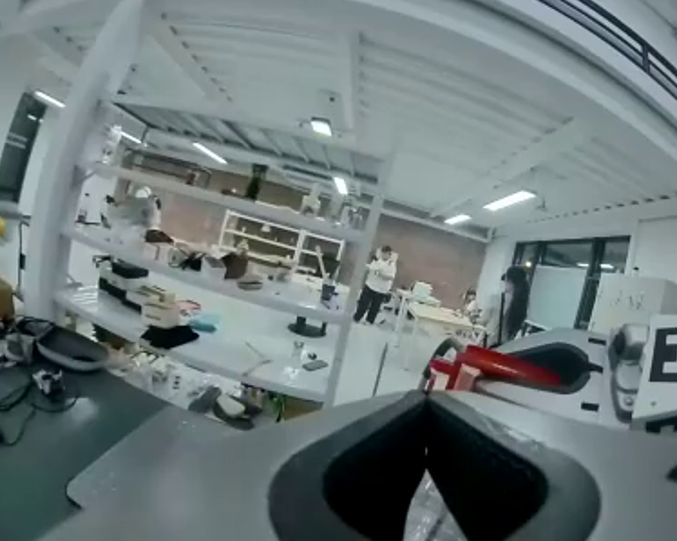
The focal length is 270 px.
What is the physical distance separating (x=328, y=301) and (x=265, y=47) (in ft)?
7.837

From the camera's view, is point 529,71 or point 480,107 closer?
point 529,71

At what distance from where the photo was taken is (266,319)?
4.304 meters

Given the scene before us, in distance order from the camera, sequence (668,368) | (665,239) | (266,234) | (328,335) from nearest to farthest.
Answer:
(668,368) < (665,239) < (328,335) < (266,234)

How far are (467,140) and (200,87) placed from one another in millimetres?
3296

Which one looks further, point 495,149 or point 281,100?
point 281,100

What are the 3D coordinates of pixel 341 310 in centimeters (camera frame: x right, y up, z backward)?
(1.1, -20.9, -146.3)

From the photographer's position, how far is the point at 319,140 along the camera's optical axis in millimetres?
1315

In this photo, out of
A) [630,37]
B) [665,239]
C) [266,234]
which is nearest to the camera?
[630,37]

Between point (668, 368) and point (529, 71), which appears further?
point (529, 71)

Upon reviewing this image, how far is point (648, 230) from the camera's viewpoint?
1.980m

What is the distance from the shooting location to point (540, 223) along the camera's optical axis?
4301mm

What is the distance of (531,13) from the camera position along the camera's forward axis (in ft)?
3.067

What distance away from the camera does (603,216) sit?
2758mm

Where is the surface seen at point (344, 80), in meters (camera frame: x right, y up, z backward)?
(-0.027, 1.591, -2.066)

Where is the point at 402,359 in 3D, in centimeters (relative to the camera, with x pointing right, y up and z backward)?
(88.3, -130.0, -382.4)

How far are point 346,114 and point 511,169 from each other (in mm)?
1997

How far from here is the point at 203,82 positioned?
2.995 metres

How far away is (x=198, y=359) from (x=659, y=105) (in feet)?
11.050

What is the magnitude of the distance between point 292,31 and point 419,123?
1577 millimetres

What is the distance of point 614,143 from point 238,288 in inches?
122.85

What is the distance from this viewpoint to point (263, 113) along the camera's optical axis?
369.6cm

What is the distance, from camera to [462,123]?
237.9 cm
